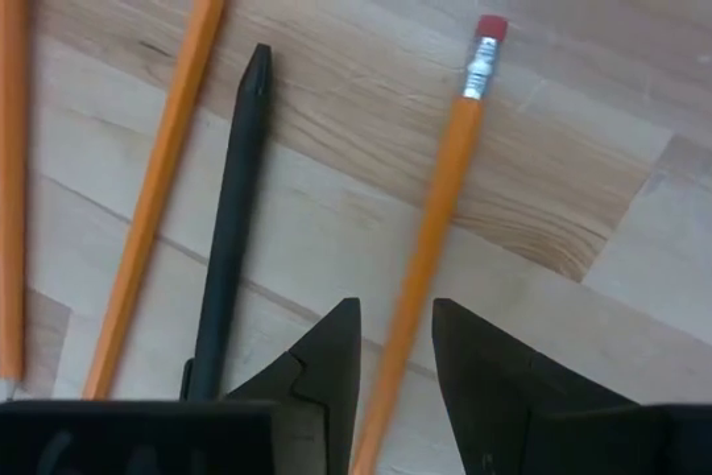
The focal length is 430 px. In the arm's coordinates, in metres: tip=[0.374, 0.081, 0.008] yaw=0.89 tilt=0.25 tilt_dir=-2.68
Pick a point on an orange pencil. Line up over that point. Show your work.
Orange pencil: at (427, 251)
Where the gripper would land: (407, 290)
Error right in the image ≈ 0.006 m
Error up in the image ≈ 0.012 m
Image right, in the arm's axes = (cos(yaw), sin(yaw)) = (cos(0.89), sin(0.89)) = (0.629, 0.777)
Image up, in the arm's axes = (-sin(yaw), cos(yaw)) = (-0.777, 0.629)
Move = error right * image right + error up * image up = 0.006 * (0.629, 0.777) + 0.012 * (-0.777, 0.629) = (-0.006, 0.012) m
Goal = tip + move = (0.374, 0.081) + (-0.006, 0.012) = (0.368, 0.093) m
Length of the move = sqrt((-0.006)^2 + 0.012^2) = 0.013 m
Lined up before the move (within 0.02 m)? 0.013 < 0.02, so yes
